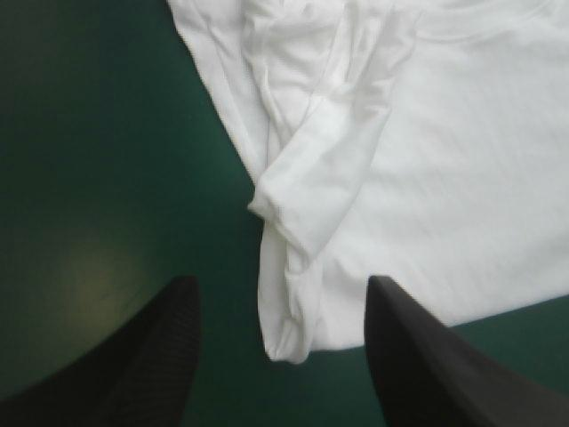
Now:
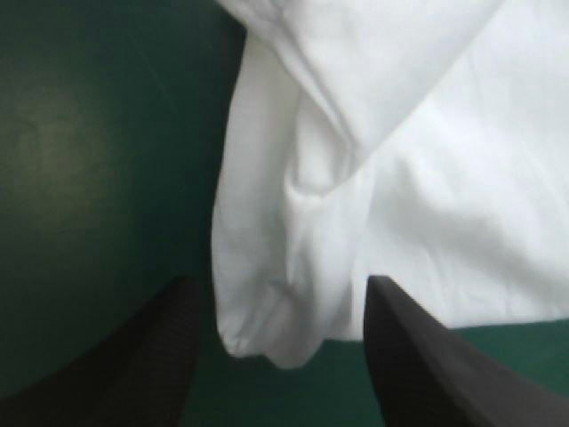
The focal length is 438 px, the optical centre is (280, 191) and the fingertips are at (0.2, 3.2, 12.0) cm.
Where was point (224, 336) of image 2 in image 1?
[268, 352]
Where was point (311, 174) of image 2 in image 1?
[294, 267]
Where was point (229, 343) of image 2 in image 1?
[271, 355]
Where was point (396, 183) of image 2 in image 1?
[336, 269]
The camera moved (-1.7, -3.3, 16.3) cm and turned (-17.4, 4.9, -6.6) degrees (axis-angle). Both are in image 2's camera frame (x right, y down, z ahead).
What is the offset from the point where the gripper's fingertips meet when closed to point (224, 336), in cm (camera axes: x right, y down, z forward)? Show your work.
In image 1: (268, 352)
Lens distortion: small
With the camera's turn undone = (268, 352) rotated by (17.4, -4.9, 6.6) degrees = (222, 209)
Disparity in y = 209 − 336 = -127 px
Pixels from centre = 209 − 191 = 18 px
Depth = (focal length × move down − pixels from centre × move ahead) / disparity = (438 × (-3.3) − 18 × 16.3) / (-127) = (-1445.4 − 293.4) / (-127) = -1738.8 / (-127) = 13.7 cm
Right of the camera = (x − centre x) × depth / focal length = (224 − 280) × 13.7 / 438 = -1.8 cm
Down from the camera = (y − centre y) × depth / focal length = (336 − 191) × 13.7 / 438 = 4.5 cm
Offset = (right, down, depth) − fingertips = (-1.8, 4.5, 13.7) − (0.2, 3.2, 12.0) = (-2.0, 1.3, 1.7) cm
Between the fingers? no
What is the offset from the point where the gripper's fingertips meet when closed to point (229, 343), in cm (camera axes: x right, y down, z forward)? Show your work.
In image 1: (271, 355)
Lens distortion: small
With the camera's turn undone = (271, 355) rotated by (17.4, -4.9, 6.6) degrees = (225, 212)
Disparity in y = 212 − 343 = -131 px
Pixels from centre = 212 − 191 = 21 px
Depth = (focal length × move down − pixels from centre × move ahead) / disparity = (438 × (-3.3) − 21 × 16.3) / (-131) = (-1445.4 − 342.3) / (-131) = -1787.7 / (-131) = 13.6 cm
Right of the camera = (x − centre x) × depth / focal length = (229 − 280) × 13.6 / 438 = -1.6 cm
Down from the camera = (y − centre y) × depth / focal length = (343 − 191) × 13.6 / 438 = 4.7 cm
Offset = (right, down, depth) − fingertips = (-1.6, 4.7, 13.6) − (0.2, 3.2, 12.0) = (-1.8, 1.5, 1.6) cm
Between the fingers? no
